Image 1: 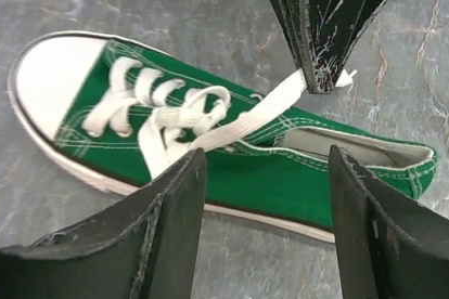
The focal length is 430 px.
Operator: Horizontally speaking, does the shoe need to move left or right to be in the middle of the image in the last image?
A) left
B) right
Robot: B
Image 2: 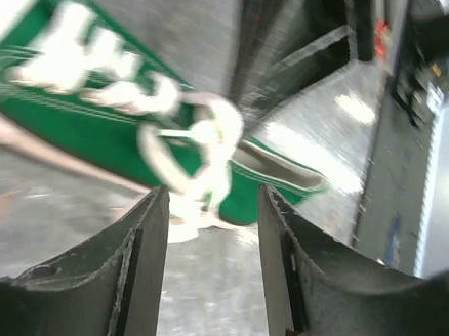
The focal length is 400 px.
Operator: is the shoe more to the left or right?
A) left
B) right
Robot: A
